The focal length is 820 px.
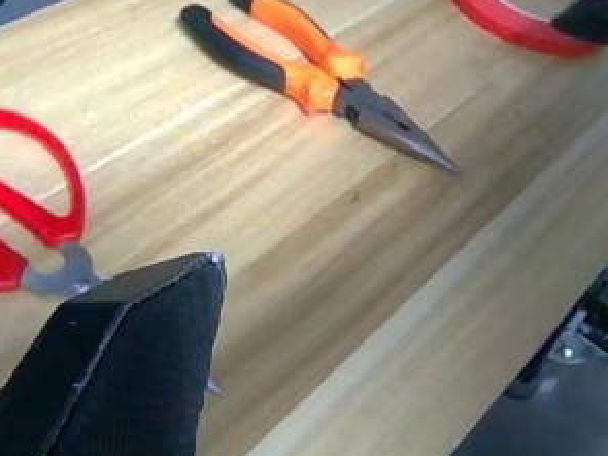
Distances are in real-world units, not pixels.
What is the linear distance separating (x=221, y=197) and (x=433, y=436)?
138 millimetres

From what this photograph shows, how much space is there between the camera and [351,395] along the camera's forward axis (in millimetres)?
313

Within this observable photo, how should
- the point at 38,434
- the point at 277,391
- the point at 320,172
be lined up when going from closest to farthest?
the point at 38,434 < the point at 277,391 < the point at 320,172

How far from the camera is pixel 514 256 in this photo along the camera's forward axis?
1.202 feet

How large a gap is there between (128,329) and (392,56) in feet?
1.254

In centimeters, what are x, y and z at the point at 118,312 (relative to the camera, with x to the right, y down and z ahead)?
(-1.7, 0.8, 8.0)

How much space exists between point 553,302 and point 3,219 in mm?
232

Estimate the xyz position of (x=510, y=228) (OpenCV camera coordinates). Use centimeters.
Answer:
(9.7, 0.0, 37.7)

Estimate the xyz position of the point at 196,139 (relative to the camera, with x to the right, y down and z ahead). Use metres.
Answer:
(-0.049, -0.041, 0.385)

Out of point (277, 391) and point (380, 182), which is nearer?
point (277, 391)

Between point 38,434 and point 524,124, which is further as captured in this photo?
point 524,124

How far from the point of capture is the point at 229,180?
37.2 centimetres

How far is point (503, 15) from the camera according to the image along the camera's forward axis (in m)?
0.464

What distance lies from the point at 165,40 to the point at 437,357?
0.706 ft

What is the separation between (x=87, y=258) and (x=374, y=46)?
20.2 centimetres

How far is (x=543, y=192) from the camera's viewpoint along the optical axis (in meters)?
0.394

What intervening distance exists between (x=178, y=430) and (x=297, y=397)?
0.223m

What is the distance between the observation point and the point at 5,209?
0.340m

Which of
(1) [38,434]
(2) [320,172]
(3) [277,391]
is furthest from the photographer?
(2) [320,172]

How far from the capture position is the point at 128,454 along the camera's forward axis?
78 millimetres

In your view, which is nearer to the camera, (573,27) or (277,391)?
(277,391)

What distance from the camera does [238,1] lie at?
442mm

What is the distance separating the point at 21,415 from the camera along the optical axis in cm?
7.0
